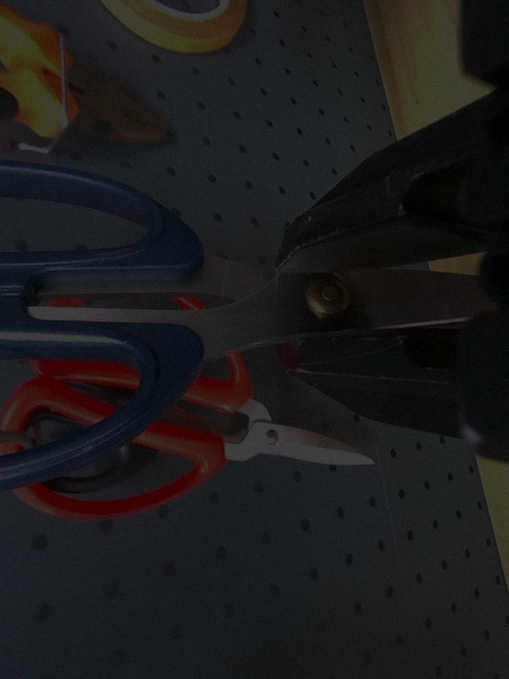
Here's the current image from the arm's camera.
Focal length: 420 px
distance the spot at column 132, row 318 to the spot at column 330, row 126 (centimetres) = 27
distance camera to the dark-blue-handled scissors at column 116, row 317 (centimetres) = 9
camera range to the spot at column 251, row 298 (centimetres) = 10
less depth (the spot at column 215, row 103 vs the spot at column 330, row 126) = spot at column 215, row 103
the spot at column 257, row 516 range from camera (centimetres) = 21
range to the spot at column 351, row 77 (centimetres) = 33
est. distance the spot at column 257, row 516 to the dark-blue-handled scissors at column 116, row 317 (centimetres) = 15
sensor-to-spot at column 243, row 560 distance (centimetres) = 20
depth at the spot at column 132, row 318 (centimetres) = 9
